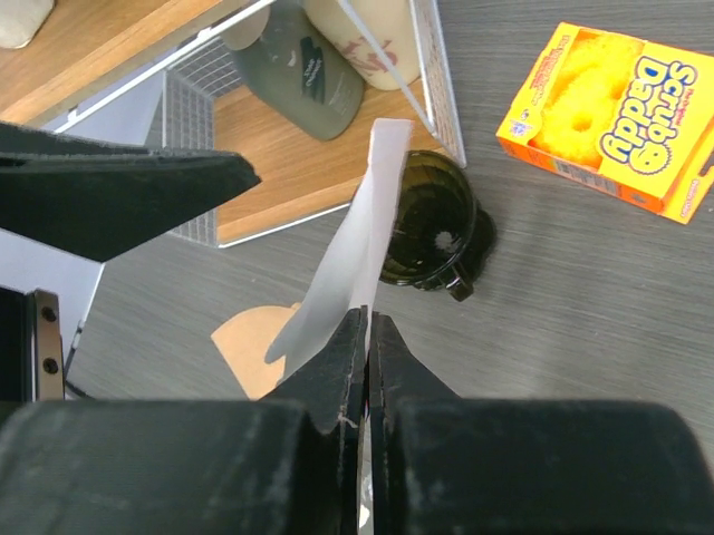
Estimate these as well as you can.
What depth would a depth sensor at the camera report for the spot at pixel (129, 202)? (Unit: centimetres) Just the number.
16.6

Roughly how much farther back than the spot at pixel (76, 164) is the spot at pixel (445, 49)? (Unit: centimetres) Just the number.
32.0

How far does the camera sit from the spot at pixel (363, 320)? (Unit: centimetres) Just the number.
13.2

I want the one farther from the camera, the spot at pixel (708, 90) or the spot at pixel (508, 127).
spot at pixel (508, 127)

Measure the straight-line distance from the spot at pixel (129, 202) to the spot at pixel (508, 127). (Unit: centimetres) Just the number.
30.5

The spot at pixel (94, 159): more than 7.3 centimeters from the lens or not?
Yes

